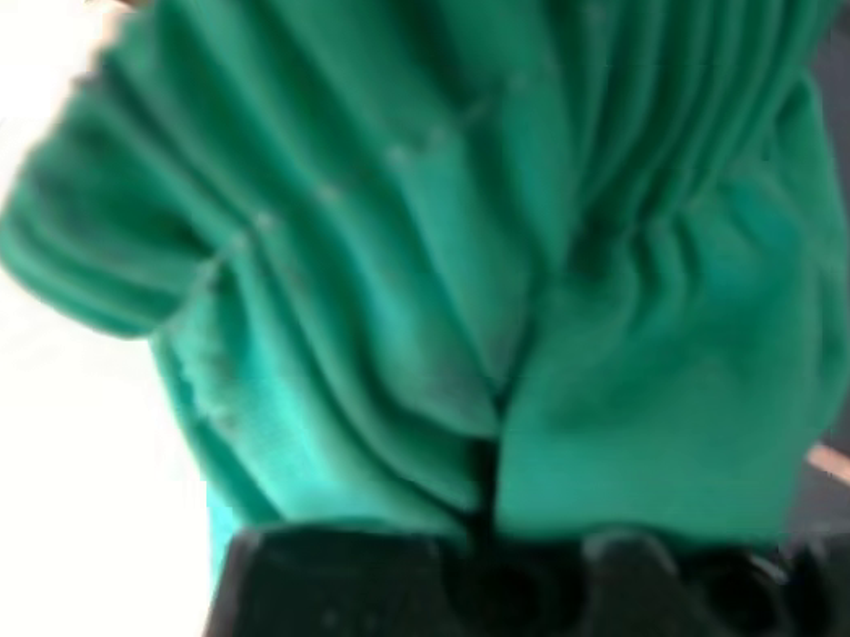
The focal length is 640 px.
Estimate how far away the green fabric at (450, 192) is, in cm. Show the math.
Actual size ≈ 9.6 cm
Edge pixels: (19, 184), (841, 200)
Size in pixels = √((841 − 19)² + (200 − 184)²) = 822 px
Distance = focal length × actual size ÷ size in pixels = 640 × 9.6 ÷ 822 = 7.5 cm
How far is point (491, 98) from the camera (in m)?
0.066
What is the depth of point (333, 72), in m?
0.063
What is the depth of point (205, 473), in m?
0.073
